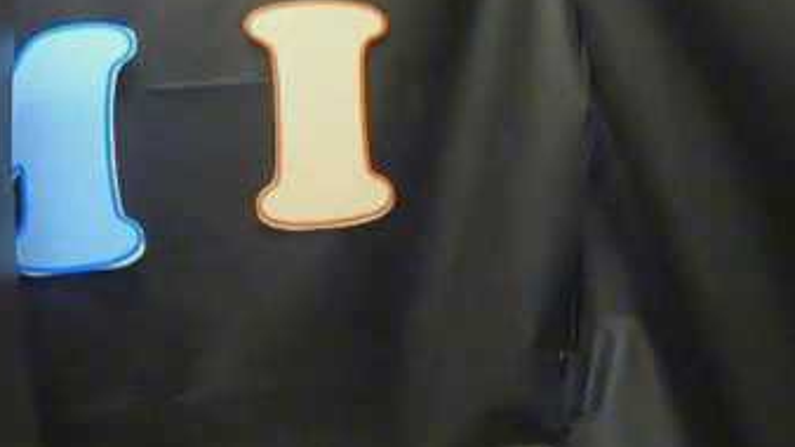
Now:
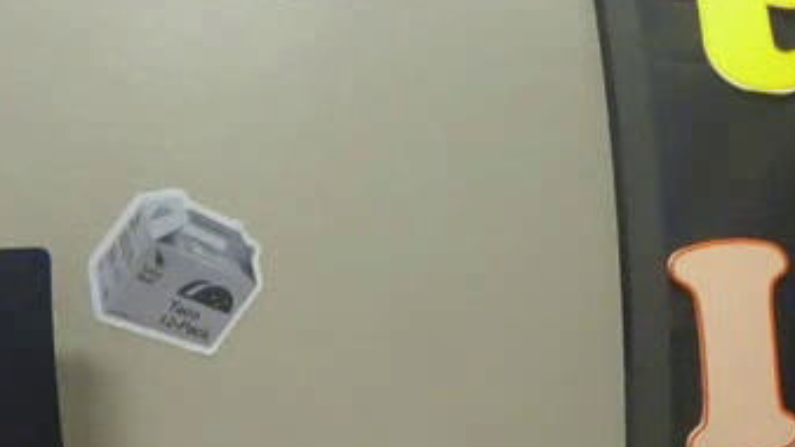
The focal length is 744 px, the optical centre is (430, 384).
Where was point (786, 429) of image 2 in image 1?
[375, 194]
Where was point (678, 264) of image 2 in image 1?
[257, 20]
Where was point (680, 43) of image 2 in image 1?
out of view
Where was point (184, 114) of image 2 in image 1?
out of view
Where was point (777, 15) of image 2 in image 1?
out of view
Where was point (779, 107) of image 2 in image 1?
out of view
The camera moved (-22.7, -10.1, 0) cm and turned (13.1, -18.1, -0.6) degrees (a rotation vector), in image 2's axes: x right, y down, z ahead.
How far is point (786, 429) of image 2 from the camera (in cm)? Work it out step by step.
Match in image 1: (375, 194)
Lens distortion: too large to triangulate
Estimated depth ≈ 82.1 cm
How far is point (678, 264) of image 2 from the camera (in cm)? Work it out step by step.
Match in image 1: (257, 20)
Lens distortion: too large to triangulate
Estimated depth ≈ 82.1 cm
